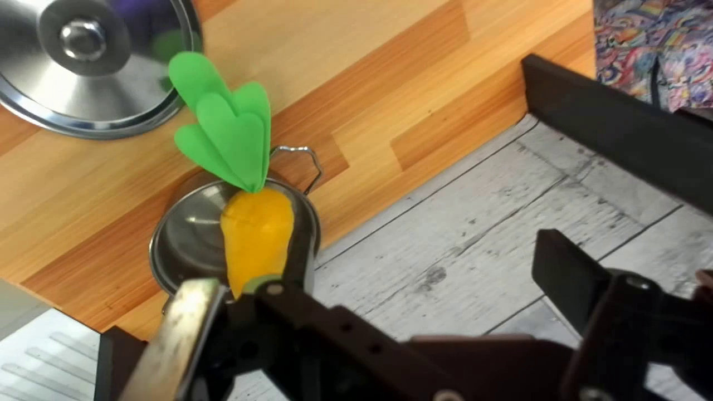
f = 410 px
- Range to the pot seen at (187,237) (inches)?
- It's roughly 10.3 in from the lens.
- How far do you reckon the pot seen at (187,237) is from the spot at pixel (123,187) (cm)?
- About 4.9 cm, straight-line.
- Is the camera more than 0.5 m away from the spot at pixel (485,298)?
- nope
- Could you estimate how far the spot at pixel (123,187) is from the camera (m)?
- Looks like 0.234 m.
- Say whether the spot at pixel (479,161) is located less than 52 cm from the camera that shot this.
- yep
